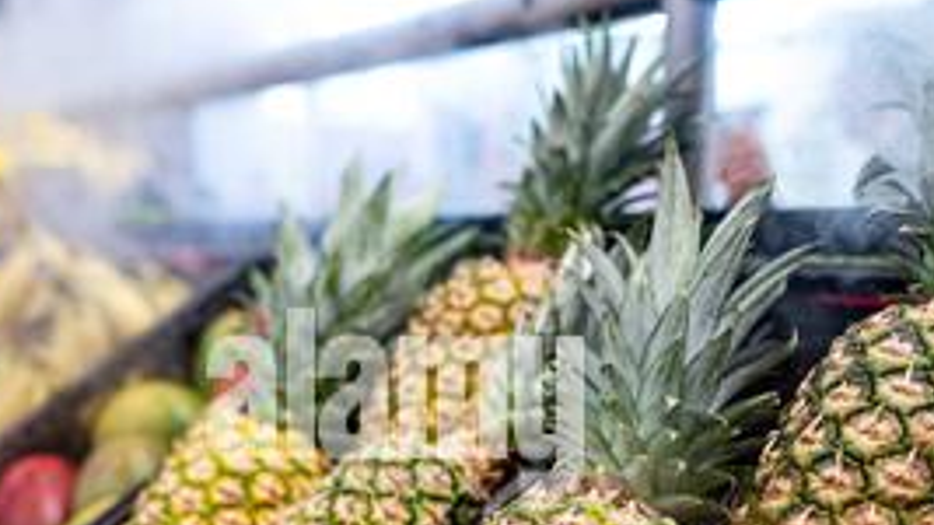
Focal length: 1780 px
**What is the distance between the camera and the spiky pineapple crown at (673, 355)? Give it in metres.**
approx. 0.77 m

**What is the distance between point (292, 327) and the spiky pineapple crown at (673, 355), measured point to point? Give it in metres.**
approx. 0.34 m

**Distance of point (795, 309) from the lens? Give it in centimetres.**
approx. 91 cm

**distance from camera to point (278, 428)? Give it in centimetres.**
approx. 103 cm

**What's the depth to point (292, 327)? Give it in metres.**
approx. 1.05 m

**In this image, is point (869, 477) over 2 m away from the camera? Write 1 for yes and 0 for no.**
0

